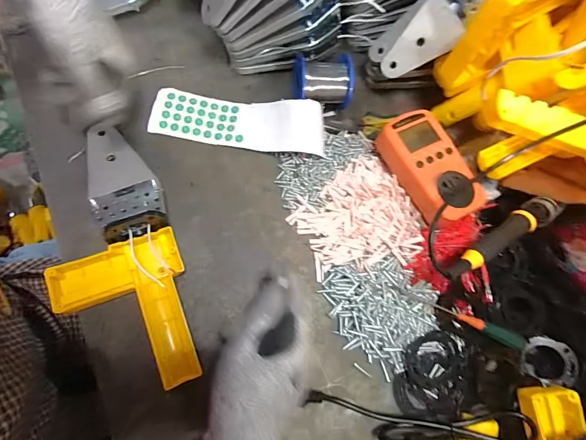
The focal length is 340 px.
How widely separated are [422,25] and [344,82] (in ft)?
0.337

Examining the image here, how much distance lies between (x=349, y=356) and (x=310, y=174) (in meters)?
0.205

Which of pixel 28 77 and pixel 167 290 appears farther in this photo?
pixel 28 77

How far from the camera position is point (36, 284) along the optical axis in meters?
0.463

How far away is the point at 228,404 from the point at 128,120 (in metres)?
0.330

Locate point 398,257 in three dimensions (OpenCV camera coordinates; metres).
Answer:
(0.117, 0.042, 0.372)

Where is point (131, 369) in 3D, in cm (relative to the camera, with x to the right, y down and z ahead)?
(-15.5, 14.3, 32.2)

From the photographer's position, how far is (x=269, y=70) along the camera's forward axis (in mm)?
436

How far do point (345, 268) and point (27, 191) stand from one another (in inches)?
47.89

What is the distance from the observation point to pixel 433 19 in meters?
0.373

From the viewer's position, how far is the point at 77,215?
0.708 m

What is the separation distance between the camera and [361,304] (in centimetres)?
35.7

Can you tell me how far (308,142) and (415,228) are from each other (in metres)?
0.157

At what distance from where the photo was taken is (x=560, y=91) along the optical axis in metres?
0.339

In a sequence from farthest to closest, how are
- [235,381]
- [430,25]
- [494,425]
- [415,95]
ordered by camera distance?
[415,95], [430,25], [494,425], [235,381]

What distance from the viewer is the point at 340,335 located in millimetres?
355

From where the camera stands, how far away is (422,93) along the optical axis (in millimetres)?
468

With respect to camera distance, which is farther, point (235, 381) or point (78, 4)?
point (78, 4)

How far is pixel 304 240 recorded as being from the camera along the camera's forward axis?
38.2 cm

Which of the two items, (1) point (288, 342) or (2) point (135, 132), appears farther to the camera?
(2) point (135, 132)

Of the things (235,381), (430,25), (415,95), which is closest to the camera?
(235,381)

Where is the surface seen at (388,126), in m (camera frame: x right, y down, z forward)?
(0.105, -0.102, 0.368)

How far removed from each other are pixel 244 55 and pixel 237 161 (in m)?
0.131
